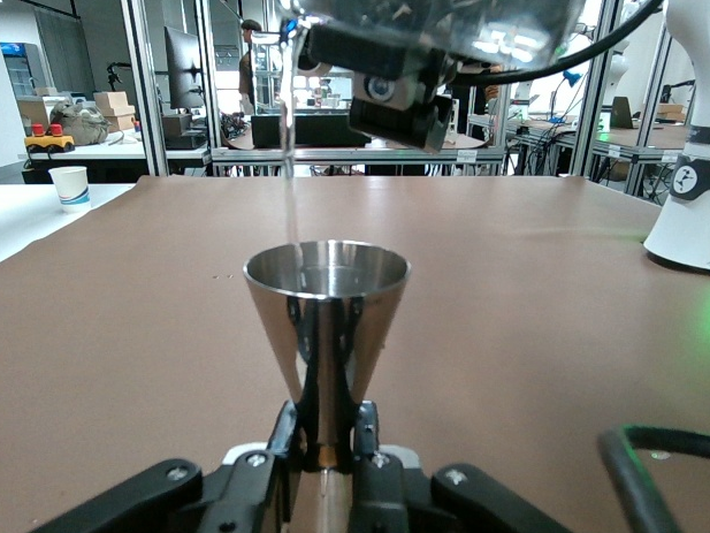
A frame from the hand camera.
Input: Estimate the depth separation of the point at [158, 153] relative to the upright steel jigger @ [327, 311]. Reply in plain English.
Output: The depth of the point at [158, 153] exceeds that of the upright steel jigger @ [327, 311] by 104.7 centimeters.
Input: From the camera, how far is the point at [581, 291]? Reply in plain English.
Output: The camera is separated from the point at [581, 291] by 54.7 centimeters.
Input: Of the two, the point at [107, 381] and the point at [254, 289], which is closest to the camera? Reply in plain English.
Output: Checking the point at [107, 381] against the point at [254, 289], the one with less depth is the point at [254, 289].
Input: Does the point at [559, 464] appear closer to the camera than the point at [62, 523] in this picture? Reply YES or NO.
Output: NO
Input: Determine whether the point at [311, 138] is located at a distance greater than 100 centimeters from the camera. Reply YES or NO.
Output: YES
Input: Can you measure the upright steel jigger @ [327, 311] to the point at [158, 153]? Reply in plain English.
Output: The straight-line distance between the upright steel jigger @ [327, 311] and the point at [158, 153] is 119.9 centimeters.
